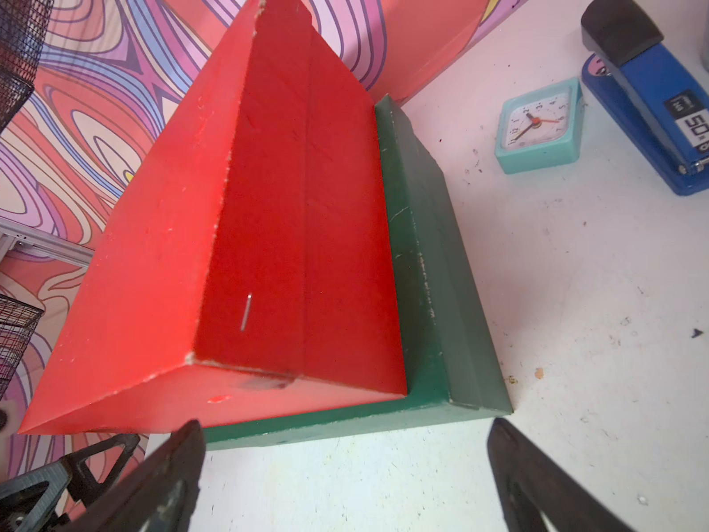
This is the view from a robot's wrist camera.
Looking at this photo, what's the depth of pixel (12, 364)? about 569 millimeters
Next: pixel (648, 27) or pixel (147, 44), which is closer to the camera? pixel (648, 27)
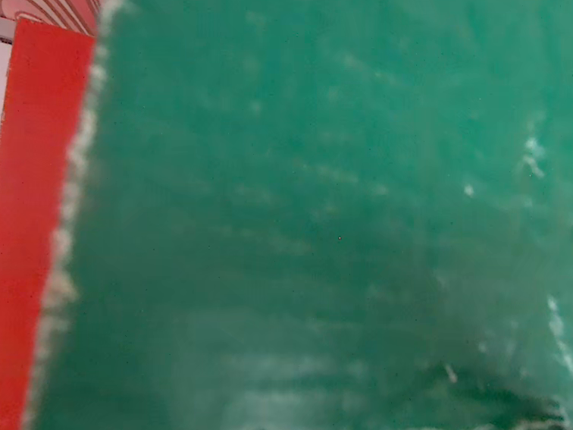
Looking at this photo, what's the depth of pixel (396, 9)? about 58 millimeters
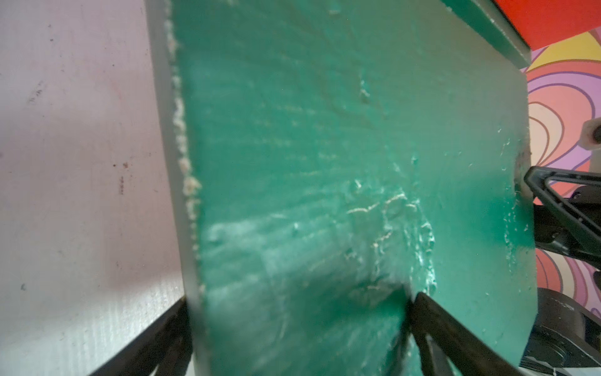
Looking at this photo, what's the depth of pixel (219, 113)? about 49 millimeters
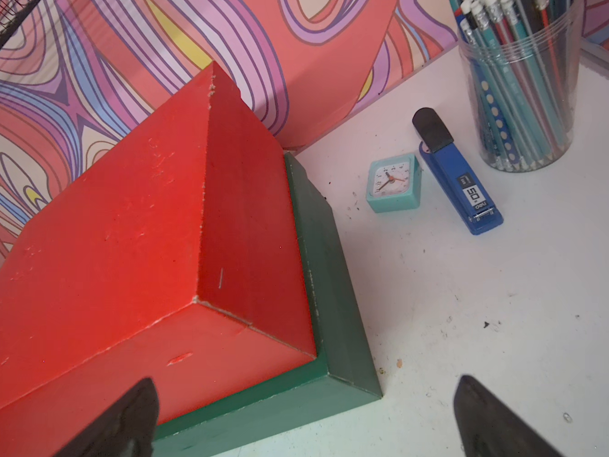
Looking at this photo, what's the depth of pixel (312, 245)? about 295 millimeters
